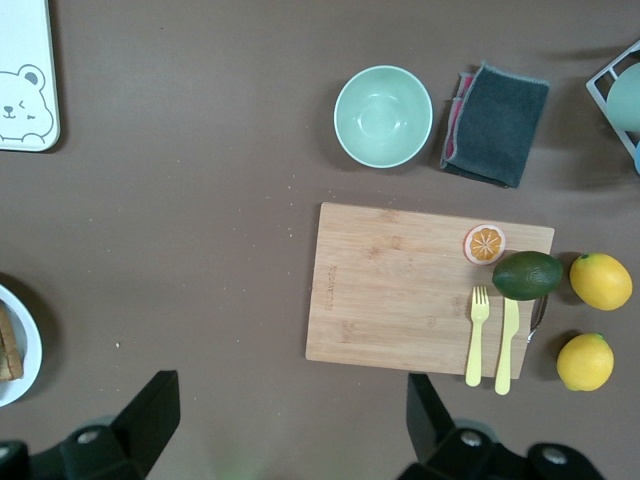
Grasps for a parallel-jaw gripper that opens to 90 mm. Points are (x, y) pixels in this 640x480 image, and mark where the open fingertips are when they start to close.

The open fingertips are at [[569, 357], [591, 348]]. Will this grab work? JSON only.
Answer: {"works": false, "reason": "too_narrow"}

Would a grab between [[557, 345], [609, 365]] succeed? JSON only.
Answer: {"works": true}

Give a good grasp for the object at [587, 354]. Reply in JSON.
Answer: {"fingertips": [[555, 376], [607, 339]]}

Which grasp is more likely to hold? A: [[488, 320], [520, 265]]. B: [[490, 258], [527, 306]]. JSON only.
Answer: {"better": "B", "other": "finger_hits_object"}

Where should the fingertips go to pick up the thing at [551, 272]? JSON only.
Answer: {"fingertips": [[500, 298], [550, 250]]}

